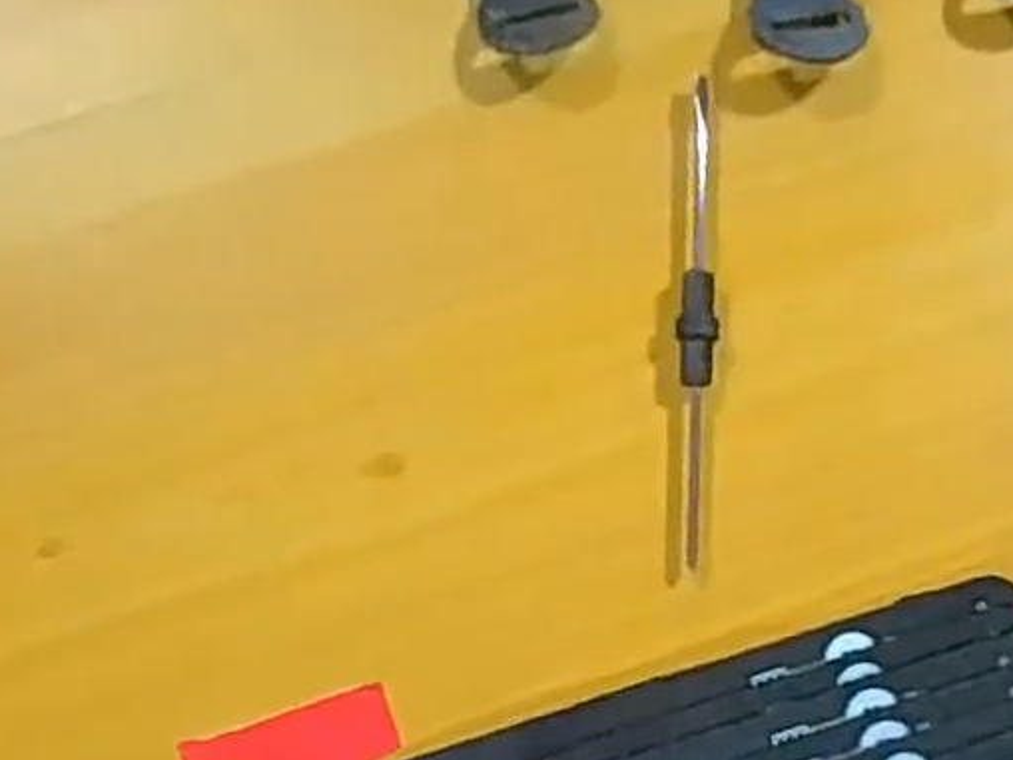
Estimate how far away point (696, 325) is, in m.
0.311
